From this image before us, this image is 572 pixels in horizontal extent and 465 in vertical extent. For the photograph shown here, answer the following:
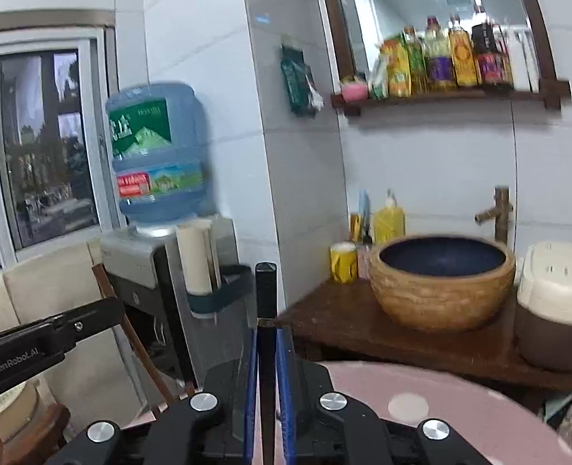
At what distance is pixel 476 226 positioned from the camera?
0.912 m

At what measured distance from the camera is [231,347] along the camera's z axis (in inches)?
38.64

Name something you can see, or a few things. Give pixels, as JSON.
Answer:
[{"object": "black chopstick", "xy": [266, 288]}]

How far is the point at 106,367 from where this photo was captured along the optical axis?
0.949 meters

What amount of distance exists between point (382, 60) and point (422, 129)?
0.242 meters

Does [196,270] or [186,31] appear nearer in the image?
[196,270]

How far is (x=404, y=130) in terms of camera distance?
977 millimetres

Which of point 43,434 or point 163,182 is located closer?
point 43,434

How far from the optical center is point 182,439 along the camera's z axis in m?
0.062

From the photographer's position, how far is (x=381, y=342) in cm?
68.6

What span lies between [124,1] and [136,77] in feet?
1.093

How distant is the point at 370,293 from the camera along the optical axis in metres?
0.931

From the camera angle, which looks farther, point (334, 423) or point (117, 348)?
point (117, 348)

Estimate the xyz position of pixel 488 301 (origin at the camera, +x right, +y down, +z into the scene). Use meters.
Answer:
(0.427, 0.137, 0.597)

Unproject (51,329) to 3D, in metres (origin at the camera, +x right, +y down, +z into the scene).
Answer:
(-0.107, 0.044, 0.121)

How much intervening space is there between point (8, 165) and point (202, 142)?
63.3 cm

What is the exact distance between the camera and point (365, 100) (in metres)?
0.943

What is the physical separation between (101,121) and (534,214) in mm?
1391
